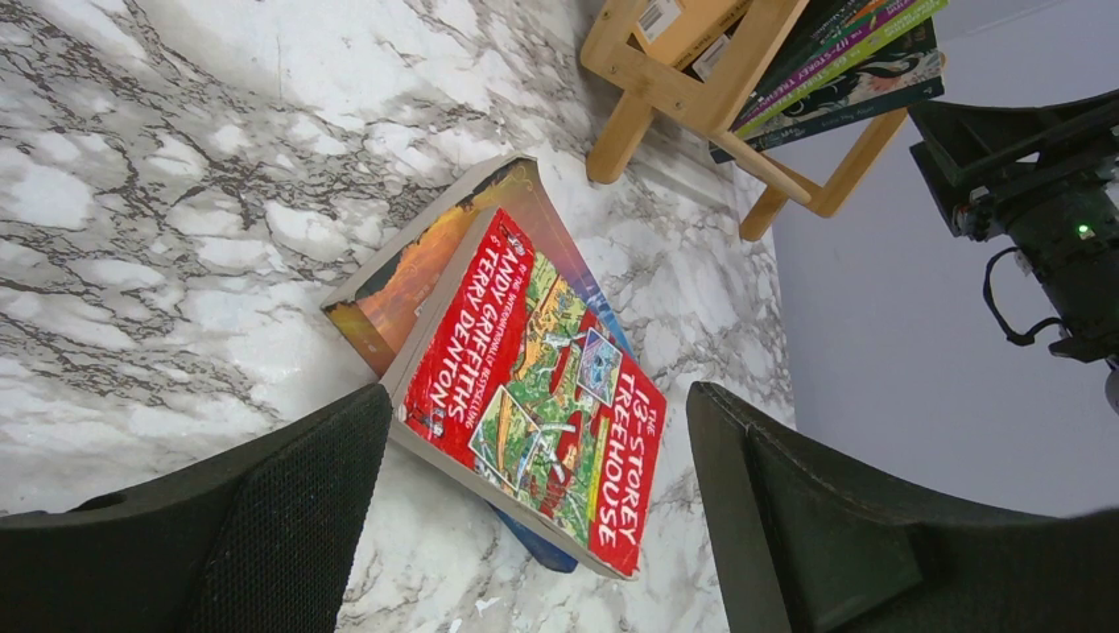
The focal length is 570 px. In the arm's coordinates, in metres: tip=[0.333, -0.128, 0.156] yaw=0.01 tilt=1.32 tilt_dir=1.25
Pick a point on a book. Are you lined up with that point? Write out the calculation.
Book: at (529, 405)
Going straight down, the gripper lands at: (268, 430)
Error right in the image ≈ 0.113 m
Error up in the image ≈ 0.019 m
Image right, in the arm's axes = (cos(yaw), sin(yaw)) = (cos(0.01), sin(0.01)) = (1.000, 0.010)
Image up, in the arm's axes = (-sin(yaw), cos(yaw)) = (-0.010, 1.000)
Move = error right * image right + error up * image up = 0.113 * (1.000, 0.010) + 0.019 * (-0.010, 1.000) = (0.113, 0.020) m
Goal = tip + move = (0.333, -0.128) + (0.113, 0.020) = (0.446, -0.108) m
Distance to move = sqrt(0.113^2 + 0.020^2) = 0.115 m
Lined up (within 0.02 m)? 0.115 >= 0.02, so no
